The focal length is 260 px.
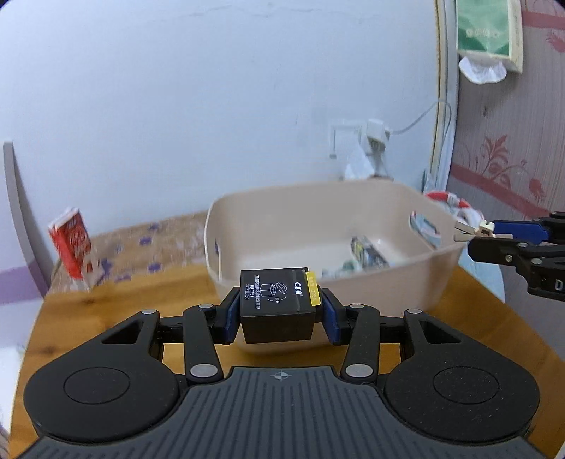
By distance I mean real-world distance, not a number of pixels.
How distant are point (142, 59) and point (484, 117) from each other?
869 mm

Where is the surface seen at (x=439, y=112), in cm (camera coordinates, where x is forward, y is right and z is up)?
(65.9, 49.9, 37.1)

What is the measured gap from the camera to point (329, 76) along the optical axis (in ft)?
1.754

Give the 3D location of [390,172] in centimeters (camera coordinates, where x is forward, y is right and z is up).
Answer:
(72.1, 32.5, 17.4)

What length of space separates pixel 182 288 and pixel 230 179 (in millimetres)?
300

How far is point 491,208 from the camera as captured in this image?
0.582 meters

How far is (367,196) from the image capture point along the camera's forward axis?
40.9 centimetres

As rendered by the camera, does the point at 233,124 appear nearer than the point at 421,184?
Yes

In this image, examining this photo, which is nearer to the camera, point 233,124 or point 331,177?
point 233,124

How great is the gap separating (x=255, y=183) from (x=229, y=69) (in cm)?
27.2

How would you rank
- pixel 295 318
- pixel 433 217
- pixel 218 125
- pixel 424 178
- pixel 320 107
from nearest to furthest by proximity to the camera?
pixel 295 318
pixel 433 217
pixel 218 125
pixel 320 107
pixel 424 178

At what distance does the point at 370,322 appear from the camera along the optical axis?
8.8cm

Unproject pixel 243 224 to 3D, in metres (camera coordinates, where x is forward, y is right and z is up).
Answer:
(0.388, -0.056, 0.010)

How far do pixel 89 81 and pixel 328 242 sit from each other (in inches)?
23.11

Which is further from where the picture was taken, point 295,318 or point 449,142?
point 449,142

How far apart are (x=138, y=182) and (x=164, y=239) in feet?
0.500

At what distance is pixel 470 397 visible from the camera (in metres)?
0.040

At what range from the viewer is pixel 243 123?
535mm

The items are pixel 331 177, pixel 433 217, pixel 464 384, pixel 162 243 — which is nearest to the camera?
pixel 464 384

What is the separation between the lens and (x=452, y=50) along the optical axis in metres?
0.522

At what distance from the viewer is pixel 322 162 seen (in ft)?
2.102

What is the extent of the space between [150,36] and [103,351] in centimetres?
57.3

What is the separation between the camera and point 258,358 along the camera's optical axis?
270mm
